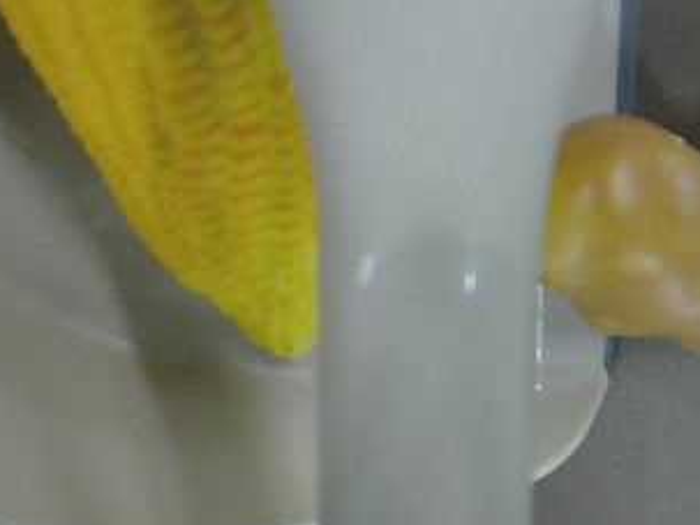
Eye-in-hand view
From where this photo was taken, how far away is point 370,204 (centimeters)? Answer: 10.7 centimeters.
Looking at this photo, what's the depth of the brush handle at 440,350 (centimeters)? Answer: 11.0 centimeters.
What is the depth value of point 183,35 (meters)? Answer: 0.154 meters.
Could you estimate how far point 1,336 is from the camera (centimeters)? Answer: 21.9 centimeters.
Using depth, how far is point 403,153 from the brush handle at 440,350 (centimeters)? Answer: 2.0 centimeters.
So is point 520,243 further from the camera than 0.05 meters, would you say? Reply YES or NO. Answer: YES.
